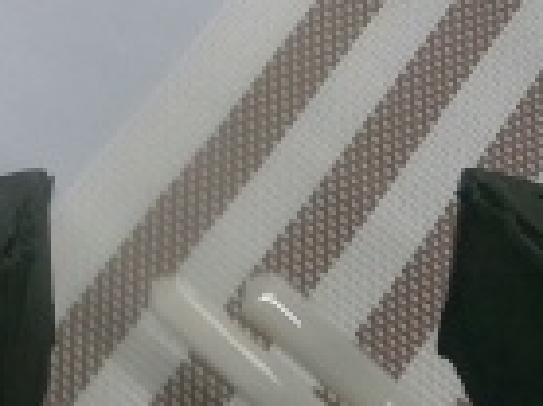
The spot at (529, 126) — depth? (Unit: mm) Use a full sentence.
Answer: In camera coordinates, the spot at (529, 126) has a depth of 179 mm.
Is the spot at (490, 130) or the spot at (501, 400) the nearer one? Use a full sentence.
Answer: Of the spot at (490, 130) and the spot at (501, 400), the camera is closer to the spot at (501, 400).
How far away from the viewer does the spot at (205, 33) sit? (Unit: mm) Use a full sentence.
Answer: The camera is separated from the spot at (205, 33) by 172 mm.
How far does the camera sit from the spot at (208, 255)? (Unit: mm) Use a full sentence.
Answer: The range from the camera to the spot at (208, 255) is 165 mm.
